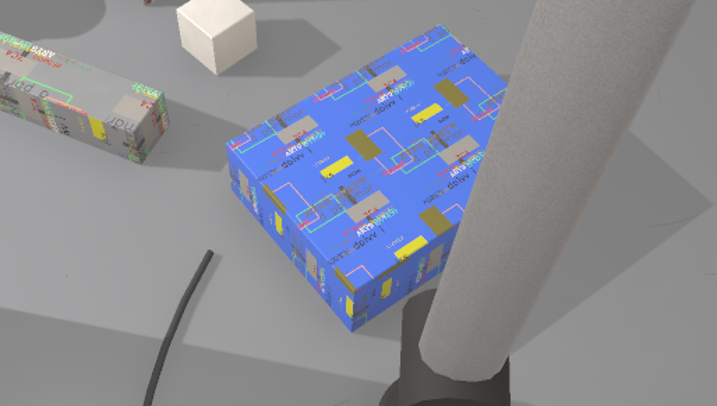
[request] How far is the block @ (216, 28) from where the picture was taken (millimeters)? Answer in JSON.
[reply] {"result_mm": 802}
[request] From where the camera stands, is the spot at (334, 208) or the spot at (278, 45) closer? Answer in JSON.
[reply] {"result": "spot at (334, 208)"}
[request] How far is the box @ (49, 88) from the block @ (216, 28) (millimeters)? Answer in JSON.
[reply] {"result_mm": 141}
[request] Distance from the spot at (350, 180) to the spot at (437, 49) (millimeters)? Answer in JSON.
[reply] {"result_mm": 145}
[request] Guess how far the box @ (49, 88) is from the lens. Give it in millimeters. Answer in JSON.
[reply] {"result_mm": 765}
